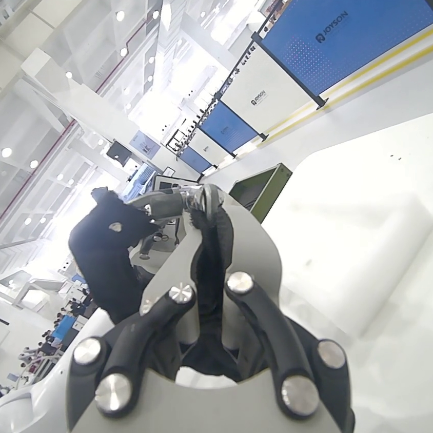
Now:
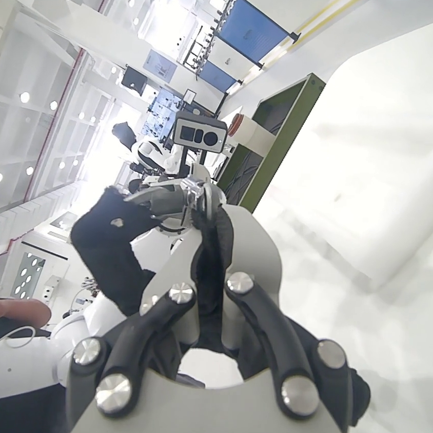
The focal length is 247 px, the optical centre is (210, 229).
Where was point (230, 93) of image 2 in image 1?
[205, 174]
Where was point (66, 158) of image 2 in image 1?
[34, 214]
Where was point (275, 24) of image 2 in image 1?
[248, 125]
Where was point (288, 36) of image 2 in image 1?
[258, 136]
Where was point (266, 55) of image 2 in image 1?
[238, 148]
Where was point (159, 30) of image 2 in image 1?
[147, 116]
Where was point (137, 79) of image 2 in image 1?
[122, 152]
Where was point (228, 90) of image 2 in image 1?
[204, 172]
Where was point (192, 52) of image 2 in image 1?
[175, 138]
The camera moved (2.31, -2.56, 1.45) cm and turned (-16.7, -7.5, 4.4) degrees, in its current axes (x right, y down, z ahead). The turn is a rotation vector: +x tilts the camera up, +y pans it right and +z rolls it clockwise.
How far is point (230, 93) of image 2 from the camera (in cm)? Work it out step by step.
Match in image 1: (205, 174)
Lens distortion: small
Without the rotation = (205, 174) rotated by (16.7, 7.5, -4.4) degrees = (231, 89)
Shift in y = 89 - 93 = -4 px, too small to triangulate
Estimated depth ≈ 584.8 cm
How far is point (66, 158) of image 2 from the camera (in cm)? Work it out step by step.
Match in image 1: (34, 214)
Lens distortion: too large to triangulate
Estimated depth ≈ 637.5 cm
